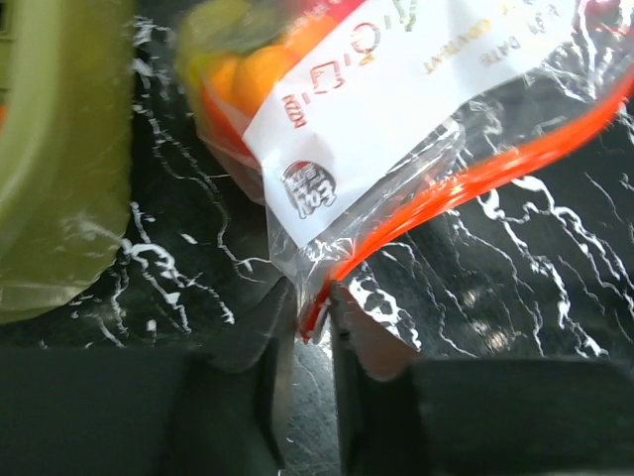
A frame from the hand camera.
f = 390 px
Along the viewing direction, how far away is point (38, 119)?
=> 88 mm
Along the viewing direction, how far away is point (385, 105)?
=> 145 mm
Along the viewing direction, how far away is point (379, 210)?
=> 146 mm
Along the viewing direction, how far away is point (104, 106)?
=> 166 mm
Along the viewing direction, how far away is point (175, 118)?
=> 266 mm
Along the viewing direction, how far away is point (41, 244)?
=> 128 mm
